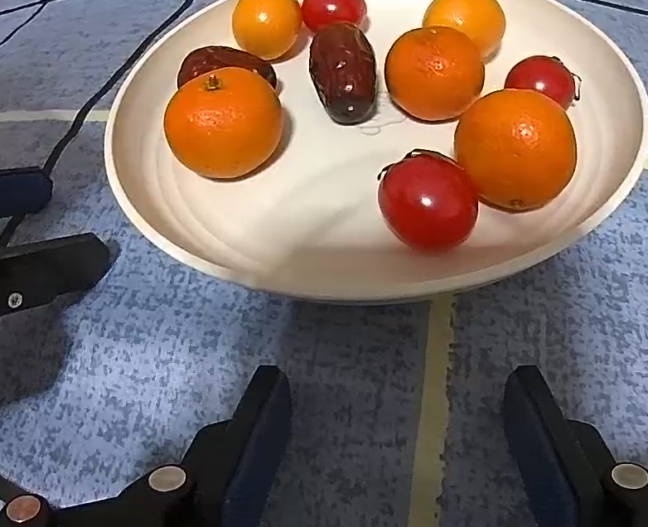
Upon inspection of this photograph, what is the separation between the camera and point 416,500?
106mm

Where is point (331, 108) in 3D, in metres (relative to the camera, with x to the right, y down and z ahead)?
(0.002, -0.054, 0.173)

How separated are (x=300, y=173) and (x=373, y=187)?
1.01 inches

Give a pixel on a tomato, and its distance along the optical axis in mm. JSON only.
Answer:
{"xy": [427, 202], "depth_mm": 131}

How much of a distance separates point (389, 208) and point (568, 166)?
0.171 ft

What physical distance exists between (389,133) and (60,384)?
137 mm

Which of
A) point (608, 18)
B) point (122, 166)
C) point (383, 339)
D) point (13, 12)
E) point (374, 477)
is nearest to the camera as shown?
point (374, 477)

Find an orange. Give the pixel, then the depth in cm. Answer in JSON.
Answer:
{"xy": [515, 148], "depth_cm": 12.6}

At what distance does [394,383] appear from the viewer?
0.124m

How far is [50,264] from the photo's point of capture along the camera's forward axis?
13.7cm

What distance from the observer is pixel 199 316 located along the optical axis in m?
0.144

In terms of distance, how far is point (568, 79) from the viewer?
6.16 inches

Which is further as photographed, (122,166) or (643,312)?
(122,166)

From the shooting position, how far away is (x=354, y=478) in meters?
0.111

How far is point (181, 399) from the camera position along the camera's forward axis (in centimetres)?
12.9

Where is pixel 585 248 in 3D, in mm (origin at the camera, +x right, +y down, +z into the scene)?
(79, -4, 141)

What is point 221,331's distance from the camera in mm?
140

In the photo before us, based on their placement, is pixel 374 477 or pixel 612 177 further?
pixel 612 177

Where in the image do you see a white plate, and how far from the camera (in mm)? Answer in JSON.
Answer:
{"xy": [264, 242], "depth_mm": 154}

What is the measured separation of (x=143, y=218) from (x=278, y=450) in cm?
7.4
